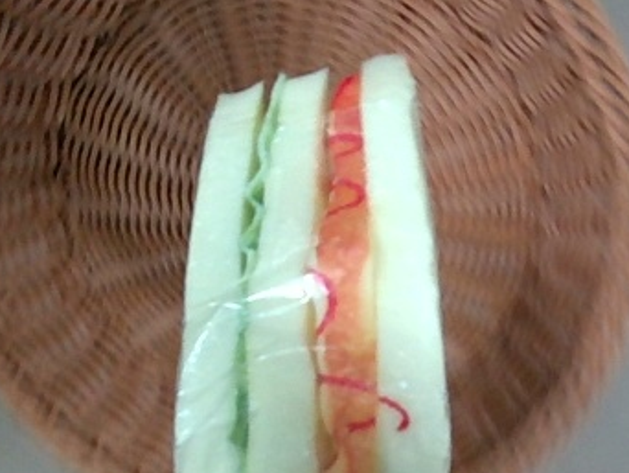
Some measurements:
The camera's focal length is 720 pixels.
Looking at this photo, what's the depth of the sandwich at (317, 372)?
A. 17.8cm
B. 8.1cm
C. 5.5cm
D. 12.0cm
D
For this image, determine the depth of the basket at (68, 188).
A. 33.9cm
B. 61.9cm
A
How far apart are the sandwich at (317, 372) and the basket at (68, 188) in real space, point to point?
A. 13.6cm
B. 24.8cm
B
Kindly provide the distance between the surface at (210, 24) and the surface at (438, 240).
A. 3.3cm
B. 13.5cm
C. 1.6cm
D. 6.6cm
B
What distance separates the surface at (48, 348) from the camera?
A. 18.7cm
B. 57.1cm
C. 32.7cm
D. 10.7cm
C
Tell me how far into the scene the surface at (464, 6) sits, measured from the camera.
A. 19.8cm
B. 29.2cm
B
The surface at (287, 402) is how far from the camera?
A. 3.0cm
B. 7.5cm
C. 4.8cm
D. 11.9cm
D
